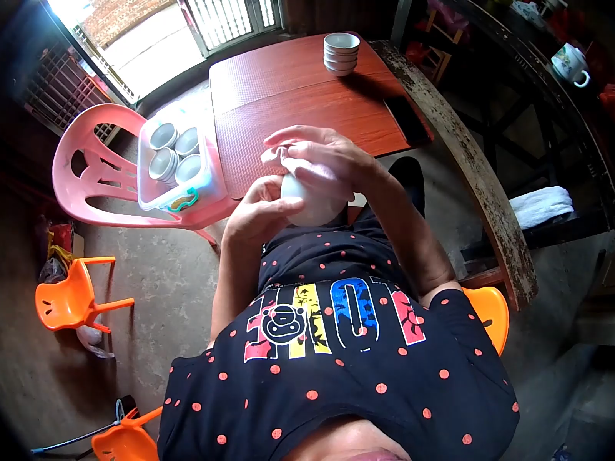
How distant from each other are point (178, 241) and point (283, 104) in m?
0.925

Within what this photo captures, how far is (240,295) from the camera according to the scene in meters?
0.345

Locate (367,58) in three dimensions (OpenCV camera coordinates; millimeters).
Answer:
(197, -574, 617)

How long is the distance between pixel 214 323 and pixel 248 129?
1.623ft

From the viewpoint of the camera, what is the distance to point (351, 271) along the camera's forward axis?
0.354 m

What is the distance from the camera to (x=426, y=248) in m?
0.306

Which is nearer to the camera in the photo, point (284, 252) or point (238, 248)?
point (238, 248)

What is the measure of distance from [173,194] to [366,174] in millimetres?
479

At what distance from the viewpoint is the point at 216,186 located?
617 mm

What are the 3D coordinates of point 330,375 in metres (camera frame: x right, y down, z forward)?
(0.021, 0.134, 0.187)

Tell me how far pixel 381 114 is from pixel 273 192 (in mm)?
471

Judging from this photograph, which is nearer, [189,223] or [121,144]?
[189,223]

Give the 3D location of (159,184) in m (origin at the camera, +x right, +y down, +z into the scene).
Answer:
(-0.515, -0.156, 0.692)

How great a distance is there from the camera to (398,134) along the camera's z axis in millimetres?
570

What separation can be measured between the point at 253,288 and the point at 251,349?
0.487 ft

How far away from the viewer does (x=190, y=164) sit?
0.592 meters

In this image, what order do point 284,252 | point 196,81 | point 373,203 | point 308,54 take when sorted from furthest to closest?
point 196,81 > point 308,54 > point 284,252 > point 373,203

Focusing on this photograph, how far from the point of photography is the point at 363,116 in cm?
58.3

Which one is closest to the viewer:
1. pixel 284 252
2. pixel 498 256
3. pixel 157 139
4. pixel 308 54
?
pixel 284 252

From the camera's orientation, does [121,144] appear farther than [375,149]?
Yes

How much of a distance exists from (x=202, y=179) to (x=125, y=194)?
293 mm

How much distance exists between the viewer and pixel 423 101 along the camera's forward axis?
24.61 inches

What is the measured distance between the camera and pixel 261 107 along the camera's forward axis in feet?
2.000
